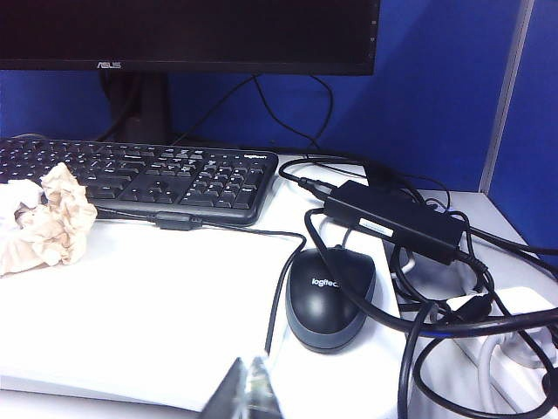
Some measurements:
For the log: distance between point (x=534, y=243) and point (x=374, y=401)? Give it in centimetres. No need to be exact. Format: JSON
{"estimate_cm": 37}
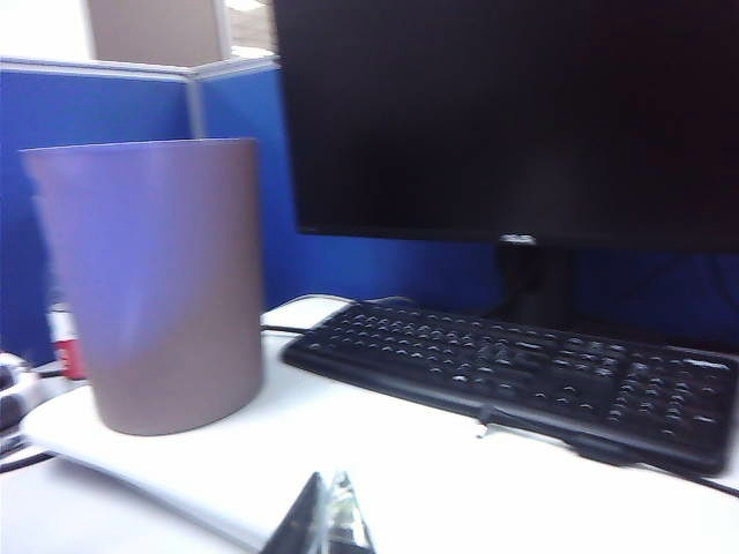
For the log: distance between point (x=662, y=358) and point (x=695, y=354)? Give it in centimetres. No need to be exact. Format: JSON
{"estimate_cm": 3}
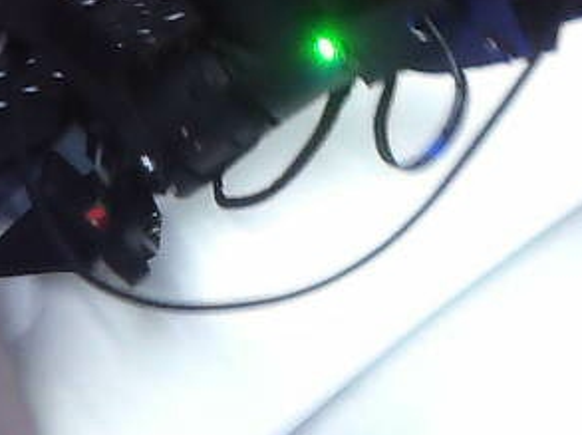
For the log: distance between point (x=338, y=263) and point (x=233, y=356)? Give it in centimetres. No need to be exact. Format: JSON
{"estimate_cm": 8}
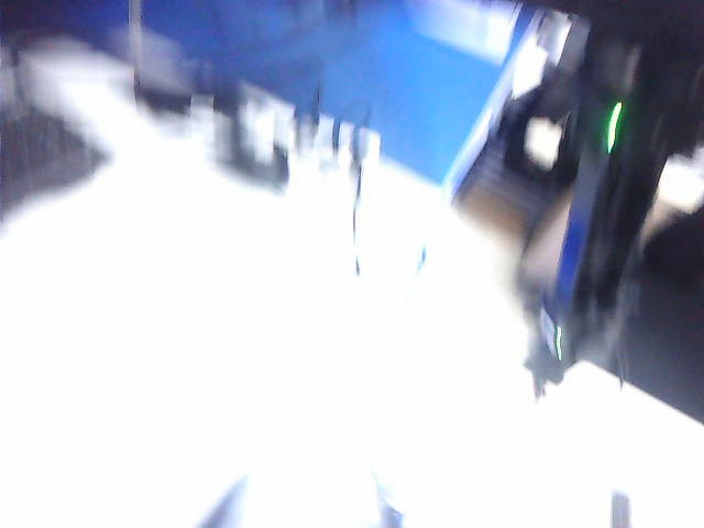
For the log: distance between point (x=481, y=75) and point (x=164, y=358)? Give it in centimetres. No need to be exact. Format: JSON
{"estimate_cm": 53}
